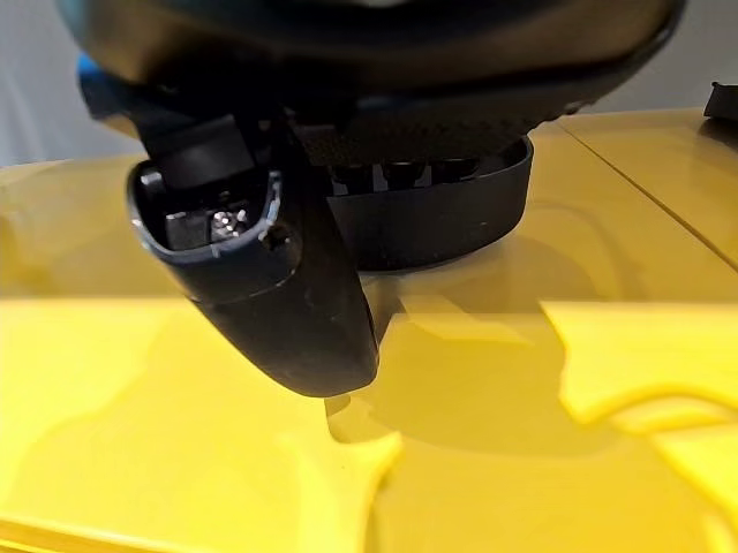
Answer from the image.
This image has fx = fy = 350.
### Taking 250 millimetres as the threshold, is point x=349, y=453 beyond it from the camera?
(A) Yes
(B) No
B

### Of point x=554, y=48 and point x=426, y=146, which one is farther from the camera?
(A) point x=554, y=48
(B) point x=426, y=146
B

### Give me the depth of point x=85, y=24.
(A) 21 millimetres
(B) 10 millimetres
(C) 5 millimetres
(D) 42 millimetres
D

